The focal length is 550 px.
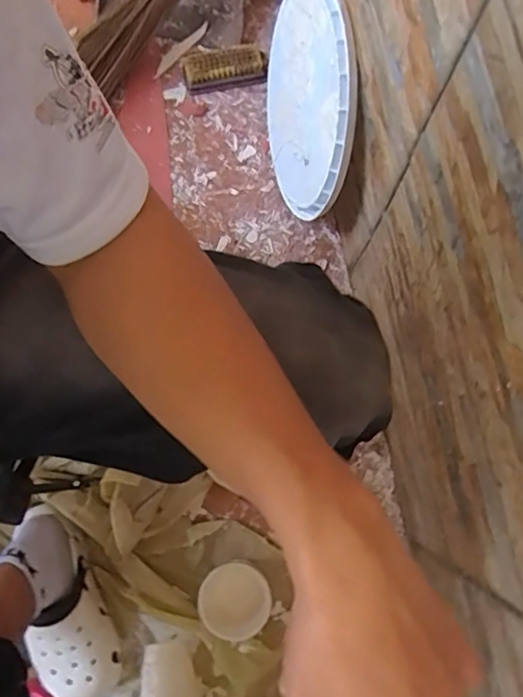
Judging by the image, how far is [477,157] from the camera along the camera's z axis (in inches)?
14.60

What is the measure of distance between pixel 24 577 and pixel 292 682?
1.776ft

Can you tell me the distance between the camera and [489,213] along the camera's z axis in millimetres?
369

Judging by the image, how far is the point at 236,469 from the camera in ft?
0.875

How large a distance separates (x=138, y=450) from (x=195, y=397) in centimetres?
15.7

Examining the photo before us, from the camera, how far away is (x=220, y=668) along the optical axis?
76.4cm

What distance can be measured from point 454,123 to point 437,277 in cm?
14.2

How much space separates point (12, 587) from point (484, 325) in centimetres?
60.1

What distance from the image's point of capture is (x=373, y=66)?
56.1 centimetres

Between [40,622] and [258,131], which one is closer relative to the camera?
[40,622]

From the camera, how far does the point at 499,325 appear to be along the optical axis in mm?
383

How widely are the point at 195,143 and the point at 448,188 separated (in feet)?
1.964

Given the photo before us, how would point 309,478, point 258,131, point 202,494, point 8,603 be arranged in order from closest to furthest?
point 309,478 → point 8,603 → point 202,494 → point 258,131

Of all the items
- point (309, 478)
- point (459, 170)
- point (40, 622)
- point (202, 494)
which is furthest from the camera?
point (202, 494)

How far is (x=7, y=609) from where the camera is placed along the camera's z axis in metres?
0.632

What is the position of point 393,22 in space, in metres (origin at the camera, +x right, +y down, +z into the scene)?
(0.116, -0.287, 0.477)

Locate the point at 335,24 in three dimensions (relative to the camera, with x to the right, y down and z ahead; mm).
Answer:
(85, -370, 623)

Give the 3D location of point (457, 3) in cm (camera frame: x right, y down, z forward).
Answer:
(12.9, -22.8, 35.7)

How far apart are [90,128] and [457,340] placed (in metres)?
0.341

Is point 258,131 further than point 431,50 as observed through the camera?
Yes

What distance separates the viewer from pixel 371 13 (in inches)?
21.37

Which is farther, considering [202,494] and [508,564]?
[202,494]

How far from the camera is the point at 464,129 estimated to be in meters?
0.382
